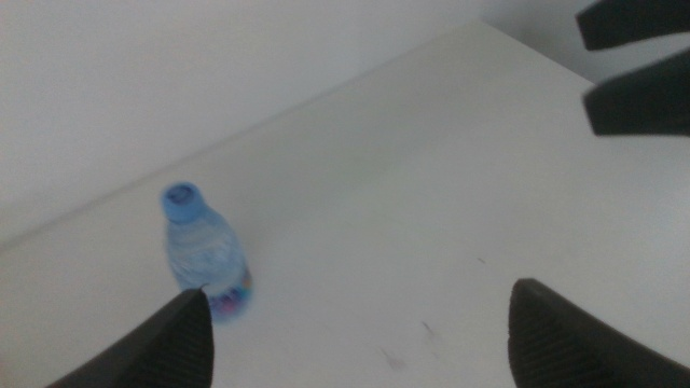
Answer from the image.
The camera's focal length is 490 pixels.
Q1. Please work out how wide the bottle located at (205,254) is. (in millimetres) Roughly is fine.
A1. 63 mm wide.

